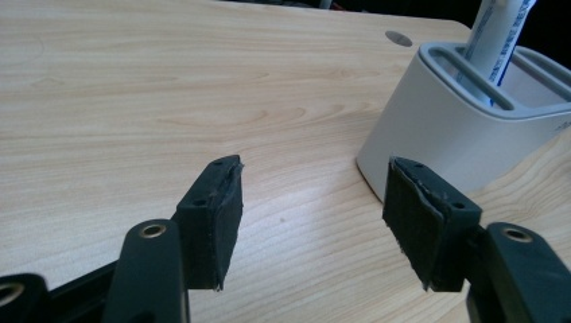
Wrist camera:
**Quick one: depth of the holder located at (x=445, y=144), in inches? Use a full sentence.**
Looking through the camera, the holder located at (x=445, y=144) is about 7 inches away.

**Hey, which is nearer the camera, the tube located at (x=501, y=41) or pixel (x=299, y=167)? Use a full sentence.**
Of the tube located at (x=501, y=41) and pixel (x=299, y=167), the lower depth value goes to the tube located at (x=501, y=41).

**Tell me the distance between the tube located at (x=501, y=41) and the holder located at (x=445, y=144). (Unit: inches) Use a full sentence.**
The 3D distance between the tube located at (x=501, y=41) and the holder located at (x=445, y=144) comes to 3 inches.

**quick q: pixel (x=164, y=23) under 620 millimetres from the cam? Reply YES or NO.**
YES.

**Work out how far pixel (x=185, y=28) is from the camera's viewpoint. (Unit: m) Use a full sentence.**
The depth of pixel (x=185, y=28) is 0.35 metres.

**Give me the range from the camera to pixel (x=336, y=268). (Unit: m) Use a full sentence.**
From where the picture was taken, pixel (x=336, y=268) is about 0.20 metres away.

